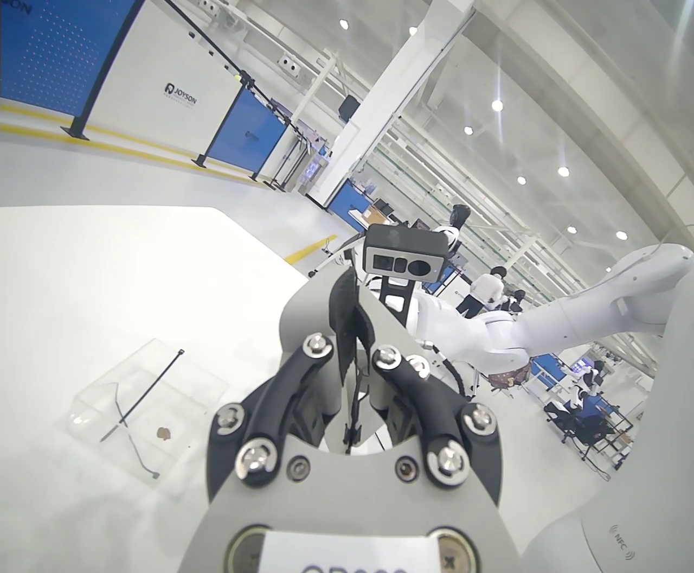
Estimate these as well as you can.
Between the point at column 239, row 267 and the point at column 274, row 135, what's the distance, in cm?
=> 419 centimeters
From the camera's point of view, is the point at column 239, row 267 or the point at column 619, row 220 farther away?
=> the point at column 619, row 220
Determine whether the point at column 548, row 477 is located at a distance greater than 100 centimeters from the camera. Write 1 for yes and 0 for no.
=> 1
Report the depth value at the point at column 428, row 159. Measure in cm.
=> 539 centimeters
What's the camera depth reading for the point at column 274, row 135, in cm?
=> 394 centimeters
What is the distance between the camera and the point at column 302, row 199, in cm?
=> 516 centimeters
